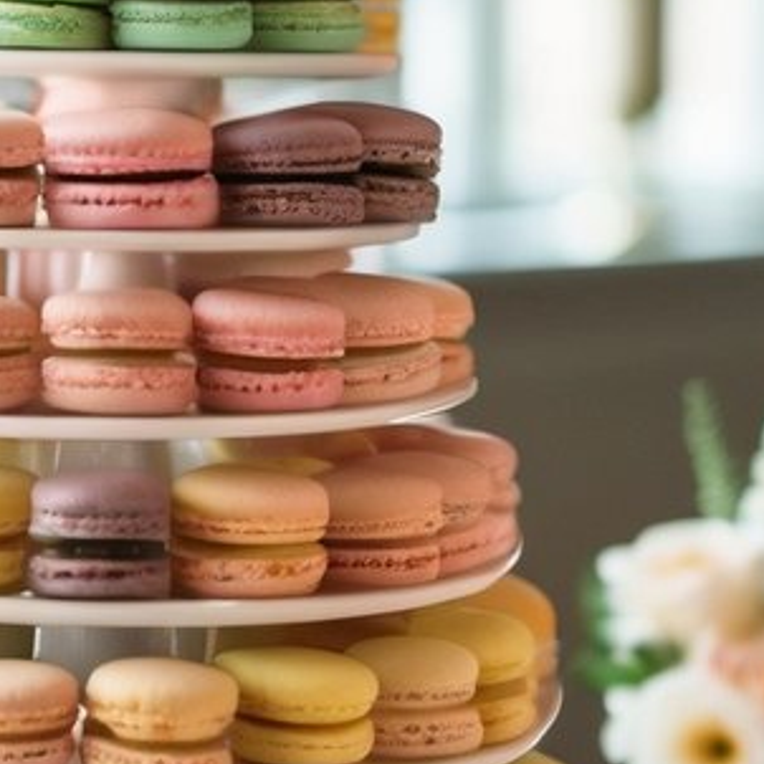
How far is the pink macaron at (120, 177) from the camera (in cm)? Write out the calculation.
Opposite edges: (43, 169), (214, 169)
True size ~ 6.5 cm
Apparent size = 214 - 43 = 171 px
Focal length ~ 3530 px
Distance = focal length * true size / apparent size = 3530 * 6.5 / 171 = 134.2 cm
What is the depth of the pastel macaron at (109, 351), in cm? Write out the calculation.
Opposite edges: (40, 367), (196, 367)
True size ~ 5.9 cm
Apparent size = 196 - 40 = 156 px
Distance = focal length * true size / apparent size = 3530 * 5.9 / 156 = 133.5 cm
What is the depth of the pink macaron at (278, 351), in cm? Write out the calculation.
Opposite edges: (195, 351), (345, 351)
True size ~ 5.8 cm
Apparent size = 345 - 195 = 150 px
Distance = focal length * true size / apparent size = 3530 * 5.8 / 150 = 136.5 cm
